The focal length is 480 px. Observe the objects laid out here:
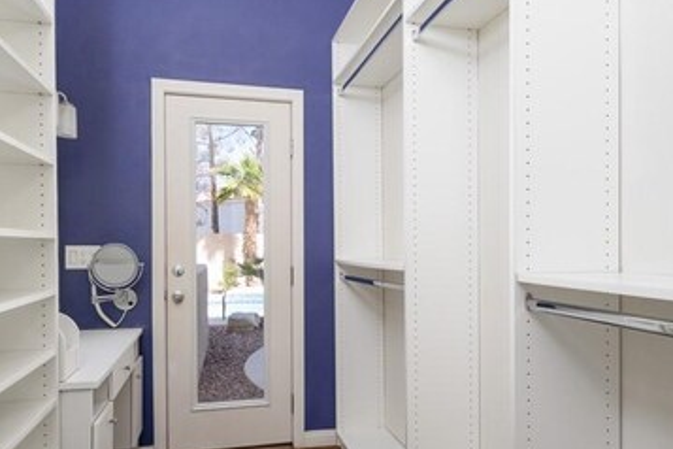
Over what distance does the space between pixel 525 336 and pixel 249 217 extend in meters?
1.98

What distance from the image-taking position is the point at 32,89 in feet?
4.93

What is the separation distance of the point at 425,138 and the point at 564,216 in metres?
0.79

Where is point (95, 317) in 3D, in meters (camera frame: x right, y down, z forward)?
(-1.33, 0.52, 2.62)

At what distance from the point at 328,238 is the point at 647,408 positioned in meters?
2.03

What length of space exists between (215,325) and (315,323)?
60 centimetres

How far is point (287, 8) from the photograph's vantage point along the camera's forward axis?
2998 mm

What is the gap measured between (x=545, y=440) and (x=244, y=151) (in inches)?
88.2

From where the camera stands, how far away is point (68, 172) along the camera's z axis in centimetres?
265

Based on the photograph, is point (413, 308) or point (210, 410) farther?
point (210, 410)

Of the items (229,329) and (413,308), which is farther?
(229,329)

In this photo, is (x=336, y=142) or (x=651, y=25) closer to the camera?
(x=651, y=25)

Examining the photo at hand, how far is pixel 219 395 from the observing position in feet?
9.18

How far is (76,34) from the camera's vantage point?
8.92 feet

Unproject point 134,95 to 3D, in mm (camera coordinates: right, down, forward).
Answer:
(-1138, -719, 2758)

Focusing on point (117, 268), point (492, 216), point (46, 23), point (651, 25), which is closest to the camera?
point (651, 25)

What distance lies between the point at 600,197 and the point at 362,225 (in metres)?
1.72

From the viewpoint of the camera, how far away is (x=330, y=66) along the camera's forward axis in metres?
3.04

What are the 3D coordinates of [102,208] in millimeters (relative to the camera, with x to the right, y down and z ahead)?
(-1300, -81, 2674)

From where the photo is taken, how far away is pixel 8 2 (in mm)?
1432

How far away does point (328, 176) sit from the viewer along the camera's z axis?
3.00m

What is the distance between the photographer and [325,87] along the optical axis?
3029 mm

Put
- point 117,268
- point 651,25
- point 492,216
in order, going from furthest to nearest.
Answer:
point 117,268, point 492,216, point 651,25
